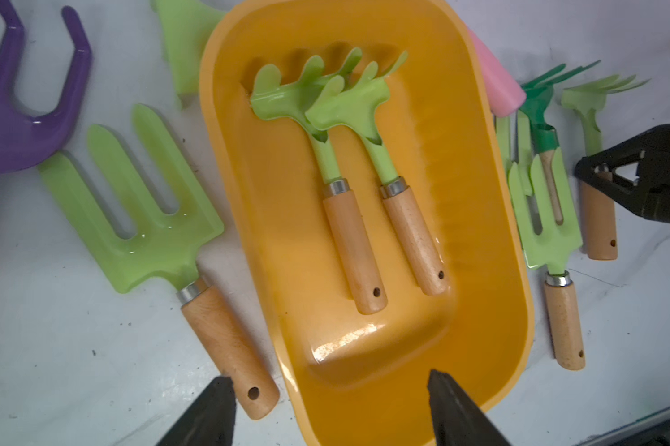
<question>Along the direction of approach, how far does the pink handle located at (505,94) lie ahead of the tips?</question>
<answer>19.3 cm</answer>
<question>Find the gripper displacement, left-right and up-down in the camera view, that aligns it with the pink handle located at (505,94).</question>
<answer>right by 14.8 cm, up by 6.0 cm</answer>
